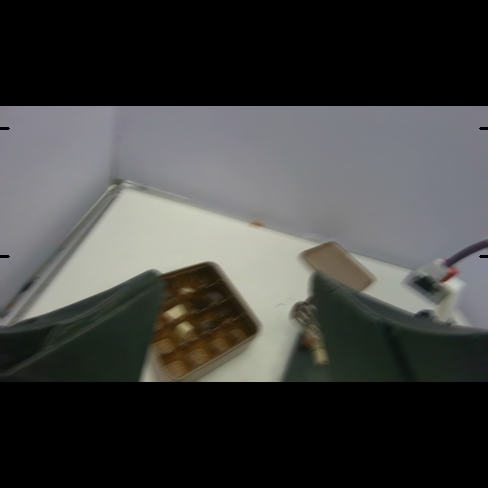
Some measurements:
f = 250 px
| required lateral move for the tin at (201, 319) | left |
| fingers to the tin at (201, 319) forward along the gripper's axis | 10.3 cm |
